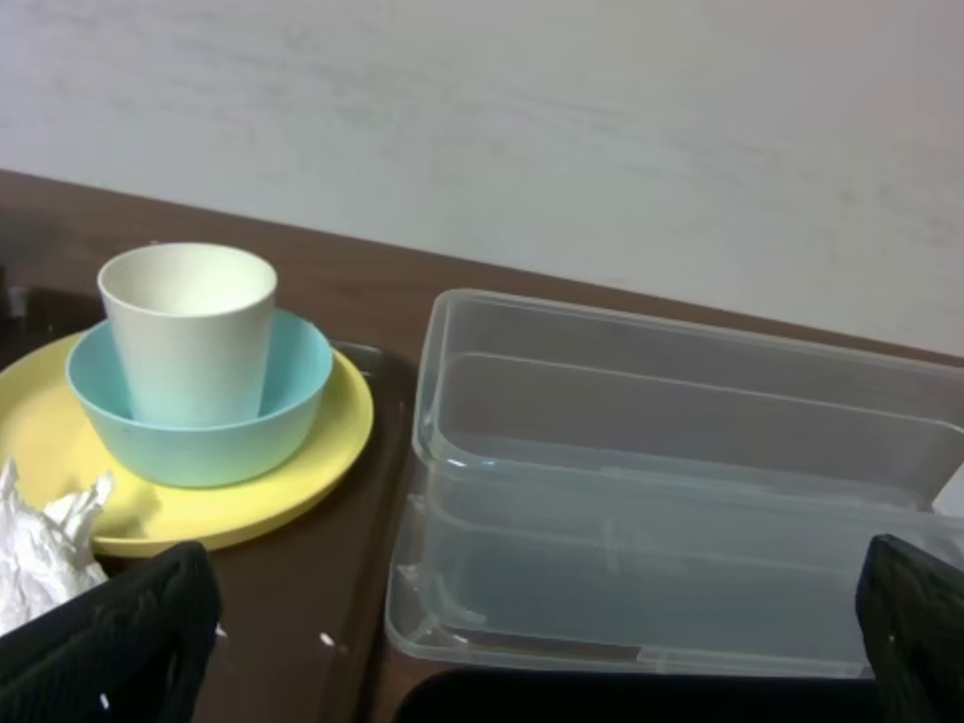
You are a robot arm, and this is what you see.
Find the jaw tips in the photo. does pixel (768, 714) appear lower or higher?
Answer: lower
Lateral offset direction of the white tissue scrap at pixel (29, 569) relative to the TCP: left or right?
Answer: left
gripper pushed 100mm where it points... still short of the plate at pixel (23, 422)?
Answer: yes
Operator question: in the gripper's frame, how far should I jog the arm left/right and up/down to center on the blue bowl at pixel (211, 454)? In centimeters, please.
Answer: left 14.3cm and down 9.1cm
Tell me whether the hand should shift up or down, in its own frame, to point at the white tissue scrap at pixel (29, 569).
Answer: down
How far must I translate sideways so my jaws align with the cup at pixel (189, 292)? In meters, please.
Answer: left 0.168m
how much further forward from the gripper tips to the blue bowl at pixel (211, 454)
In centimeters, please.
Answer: 17.8cm
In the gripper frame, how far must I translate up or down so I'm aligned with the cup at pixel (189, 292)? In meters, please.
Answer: down 0.033m
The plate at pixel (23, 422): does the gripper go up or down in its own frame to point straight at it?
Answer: down
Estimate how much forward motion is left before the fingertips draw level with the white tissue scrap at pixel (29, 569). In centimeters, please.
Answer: 9.8cm
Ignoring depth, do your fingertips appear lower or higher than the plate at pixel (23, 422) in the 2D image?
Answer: lower
